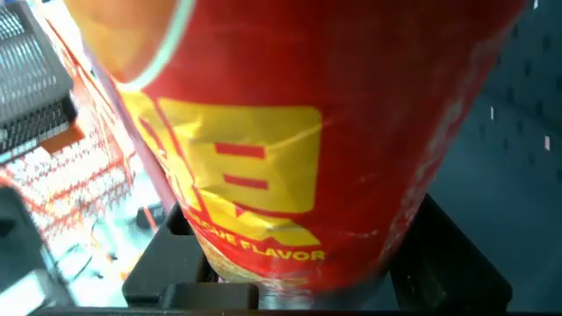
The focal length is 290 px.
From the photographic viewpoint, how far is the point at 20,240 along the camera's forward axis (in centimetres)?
41.8

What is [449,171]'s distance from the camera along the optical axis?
0.289 m

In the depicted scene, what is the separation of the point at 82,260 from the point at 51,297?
3.531ft

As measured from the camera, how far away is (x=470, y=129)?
0.306 m

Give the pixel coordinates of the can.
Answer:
(290, 132)

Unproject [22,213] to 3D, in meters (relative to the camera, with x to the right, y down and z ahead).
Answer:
(-0.411, 0.090, 0.453)

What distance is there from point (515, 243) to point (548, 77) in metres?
0.141

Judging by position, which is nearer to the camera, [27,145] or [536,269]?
[536,269]

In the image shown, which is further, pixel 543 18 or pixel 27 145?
pixel 27 145

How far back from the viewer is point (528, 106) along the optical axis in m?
0.253

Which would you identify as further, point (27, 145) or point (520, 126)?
point (27, 145)

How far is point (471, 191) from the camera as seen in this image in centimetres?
27.3

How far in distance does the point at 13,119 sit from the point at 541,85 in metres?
0.749

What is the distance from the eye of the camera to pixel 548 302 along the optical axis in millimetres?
224

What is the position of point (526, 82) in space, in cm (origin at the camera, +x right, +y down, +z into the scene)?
(21.3, -6.5, 24.6)

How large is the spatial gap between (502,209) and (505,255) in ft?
0.142

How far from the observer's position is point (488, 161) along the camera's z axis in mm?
290

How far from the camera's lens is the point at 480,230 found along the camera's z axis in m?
0.253
